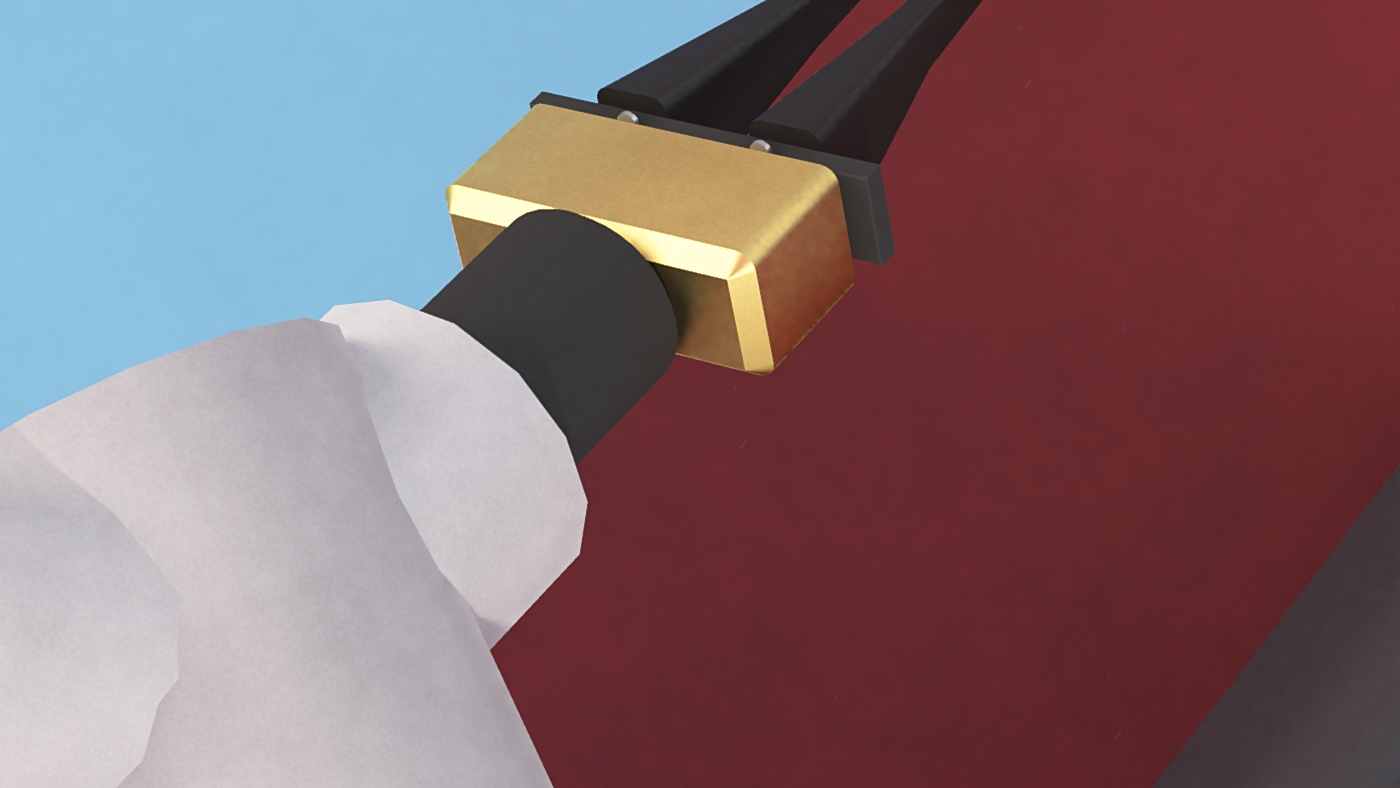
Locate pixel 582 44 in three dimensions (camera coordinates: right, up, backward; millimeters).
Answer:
(-36, 107, -1263)

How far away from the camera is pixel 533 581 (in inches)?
31.34

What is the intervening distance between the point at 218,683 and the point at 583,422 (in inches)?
4.64

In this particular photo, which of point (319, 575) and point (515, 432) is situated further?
point (515, 432)

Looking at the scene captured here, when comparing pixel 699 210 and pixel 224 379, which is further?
pixel 699 210

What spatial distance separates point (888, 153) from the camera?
2.157 metres

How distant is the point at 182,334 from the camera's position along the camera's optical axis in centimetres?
125.0

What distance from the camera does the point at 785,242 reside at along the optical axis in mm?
834

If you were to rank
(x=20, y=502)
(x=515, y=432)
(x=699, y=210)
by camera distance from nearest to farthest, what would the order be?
1. (x=20, y=502)
2. (x=515, y=432)
3. (x=699, y=210)

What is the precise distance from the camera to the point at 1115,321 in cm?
214.2

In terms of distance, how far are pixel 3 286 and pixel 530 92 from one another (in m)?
0.171

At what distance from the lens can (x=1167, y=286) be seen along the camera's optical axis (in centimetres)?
214.5

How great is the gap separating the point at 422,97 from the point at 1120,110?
951mm

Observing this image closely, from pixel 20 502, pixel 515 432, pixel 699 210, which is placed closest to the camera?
pixel 20 502

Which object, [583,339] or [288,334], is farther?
[583,339]

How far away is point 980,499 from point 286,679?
4.647 feet

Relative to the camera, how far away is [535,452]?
2.583 ft

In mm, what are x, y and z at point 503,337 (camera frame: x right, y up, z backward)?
(-39, 11, -809)

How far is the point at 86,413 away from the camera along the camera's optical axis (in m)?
0.736

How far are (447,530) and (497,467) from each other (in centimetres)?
1.8

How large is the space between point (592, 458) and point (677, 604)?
88 mm

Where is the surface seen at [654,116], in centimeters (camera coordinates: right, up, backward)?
(-1.0, 5.9, -88.0)

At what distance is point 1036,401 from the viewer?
213.6 cm
